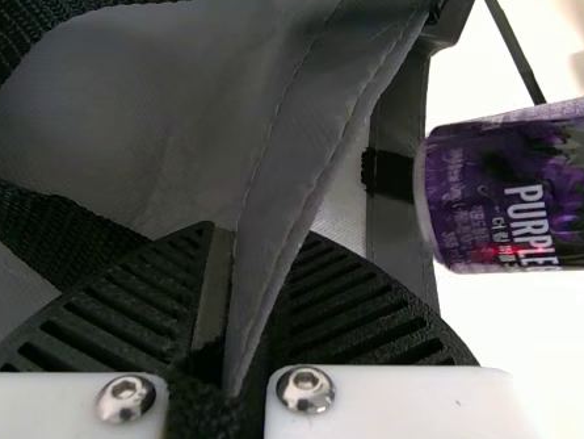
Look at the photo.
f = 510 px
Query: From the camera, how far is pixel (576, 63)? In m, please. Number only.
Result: 0.525
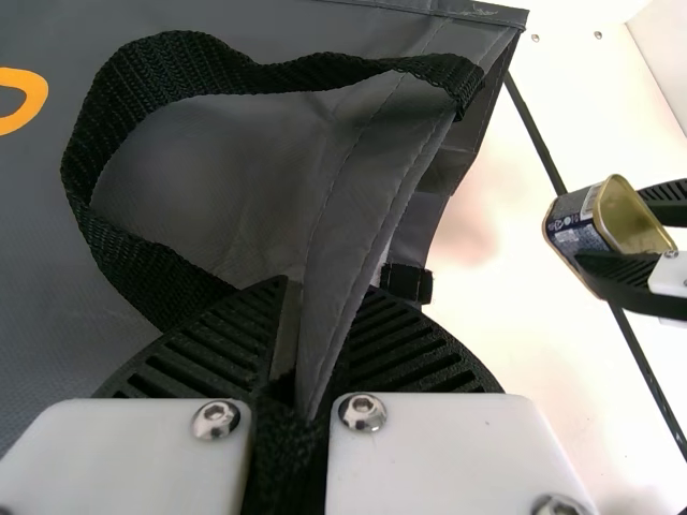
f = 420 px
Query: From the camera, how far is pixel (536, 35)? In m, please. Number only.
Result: 0.562
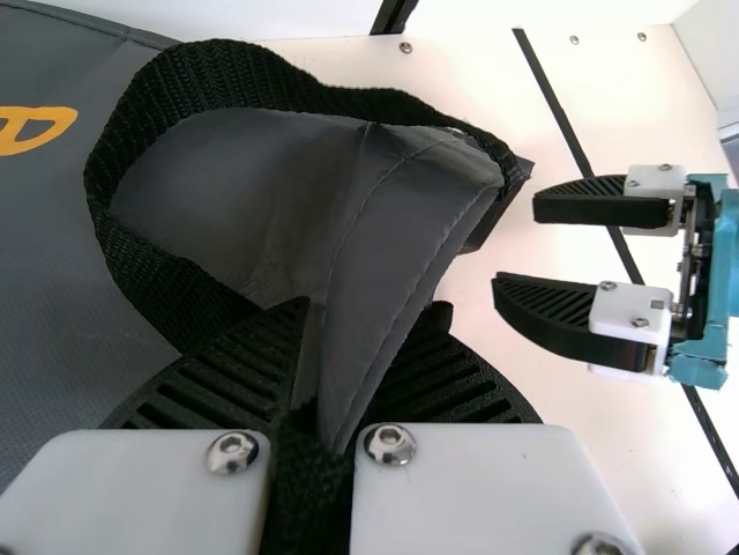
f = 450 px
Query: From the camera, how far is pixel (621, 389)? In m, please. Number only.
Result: 0.417
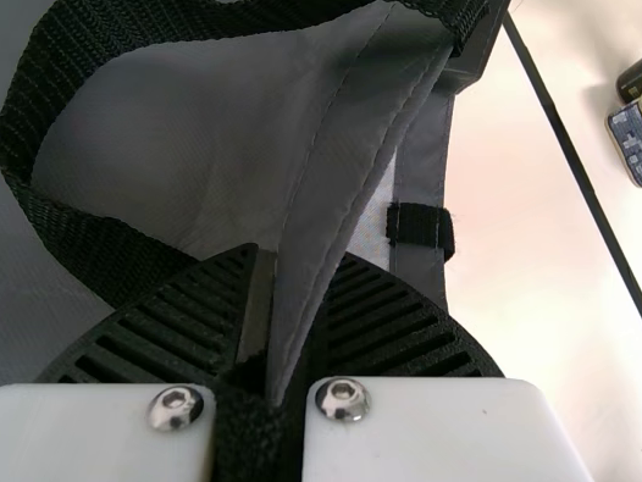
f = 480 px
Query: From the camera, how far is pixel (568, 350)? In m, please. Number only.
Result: 0.417
